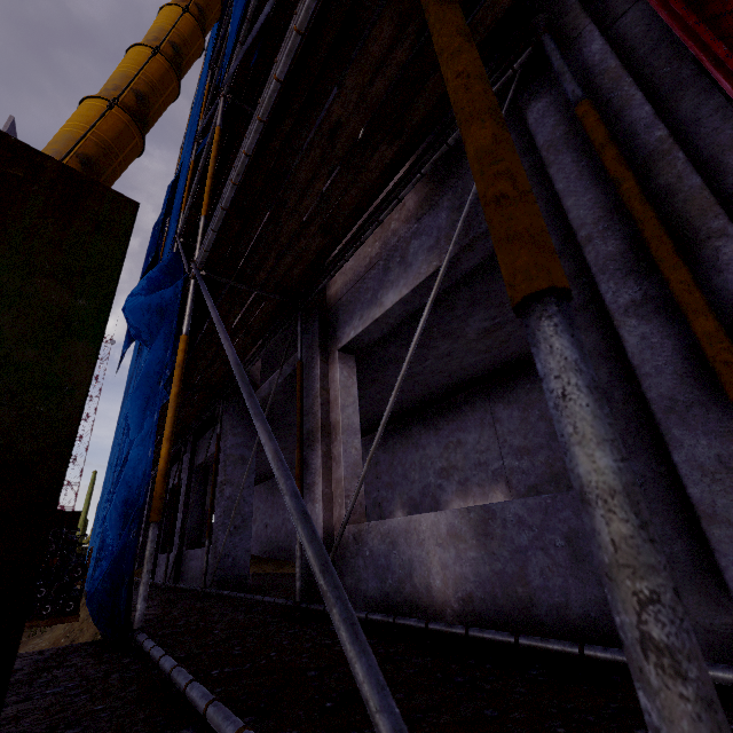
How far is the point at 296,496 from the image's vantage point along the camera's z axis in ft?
3.54

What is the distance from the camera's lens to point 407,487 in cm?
909

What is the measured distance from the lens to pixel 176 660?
2574mm

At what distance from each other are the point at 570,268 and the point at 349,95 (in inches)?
90.8

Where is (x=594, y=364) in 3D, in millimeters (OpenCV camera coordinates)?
(1403, -11, 2250)

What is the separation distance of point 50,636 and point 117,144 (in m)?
4.94

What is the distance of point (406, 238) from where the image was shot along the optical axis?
165 inches

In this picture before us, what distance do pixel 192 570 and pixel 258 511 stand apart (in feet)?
26.5

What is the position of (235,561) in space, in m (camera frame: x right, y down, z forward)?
(-2.52, 3.76, 7.05)

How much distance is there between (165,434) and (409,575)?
2761 millimetres

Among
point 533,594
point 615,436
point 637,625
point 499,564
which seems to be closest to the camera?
point 637,625

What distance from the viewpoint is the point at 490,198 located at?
27.3 inches

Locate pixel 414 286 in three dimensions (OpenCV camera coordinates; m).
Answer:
(0.50, -0.84, 3.89)

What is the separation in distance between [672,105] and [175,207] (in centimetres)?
1312

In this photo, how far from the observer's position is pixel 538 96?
2824 millimetres

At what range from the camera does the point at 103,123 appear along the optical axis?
9.25ft

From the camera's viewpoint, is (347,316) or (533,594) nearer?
(533,594)

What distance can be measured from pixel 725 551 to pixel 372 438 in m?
9.30

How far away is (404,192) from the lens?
149 inches

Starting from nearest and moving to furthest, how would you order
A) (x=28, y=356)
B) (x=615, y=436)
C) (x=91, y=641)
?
(x=615, y=436) → (x=28, y=356) → (x=91, y=641)

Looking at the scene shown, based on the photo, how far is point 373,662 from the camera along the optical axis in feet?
2.31

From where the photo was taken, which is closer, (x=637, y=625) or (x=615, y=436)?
(x=637, y=625)

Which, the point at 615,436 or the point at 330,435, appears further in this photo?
the point at 330,435
